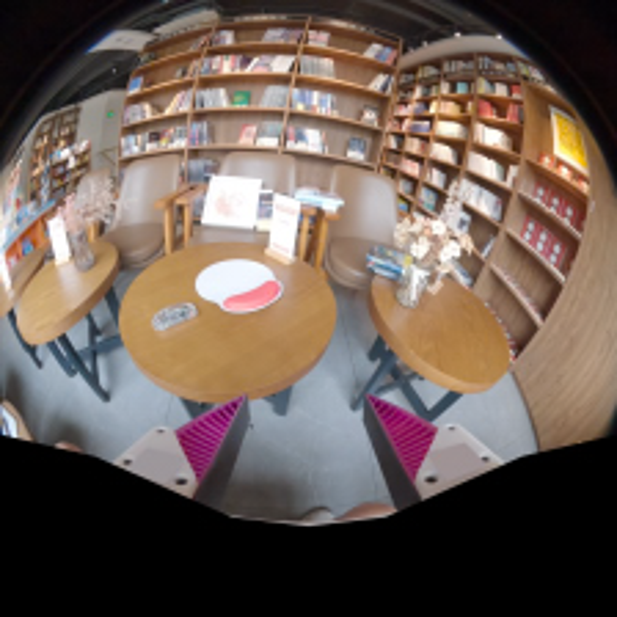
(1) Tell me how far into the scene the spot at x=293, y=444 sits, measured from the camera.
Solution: Close to 83.5 centimetres.
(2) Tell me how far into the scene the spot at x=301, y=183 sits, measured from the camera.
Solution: Close to 225.7 centimetres.
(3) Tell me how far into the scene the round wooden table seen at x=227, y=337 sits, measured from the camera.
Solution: Close to 51.5 centimetres.
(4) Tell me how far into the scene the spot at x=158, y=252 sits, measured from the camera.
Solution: Close to 102.5 centimetres.
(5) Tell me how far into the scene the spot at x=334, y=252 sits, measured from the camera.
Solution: Close to 115.8 centimetres.
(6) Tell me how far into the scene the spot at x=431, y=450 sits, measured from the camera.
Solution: Close to 8.0 centimetres.
